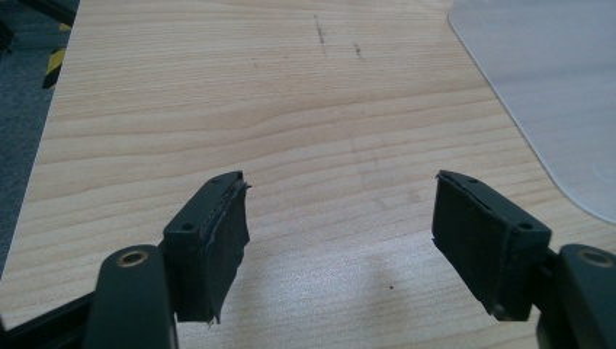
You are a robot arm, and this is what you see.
The spot at pixel <21, 115> sits 111 cm from the camera.
The distance of the spot at pixel <506, 131> from the spot at pixel <314, 269> is about 14 cm.
The spot at pixel <192, 304> and the spot at pixel <234, 50> are 18 cm apart.
Looking through the camera, the spot at pixel <192, 304> is about 7 cm away.
In this image, the depth of the spot at pixel <234, 50> is roughly 21 cm.
Depth comparison of the spot at pixel <26, 87> and the spot at pixel <111, 53>: the farther is the spot at pixel <26, 87>.
The spot at pixel <314, 269> appears at a camera distance of 14 cm.
From where the picture was taken, the spot at pixel <506, 131> is about 19 cm away.
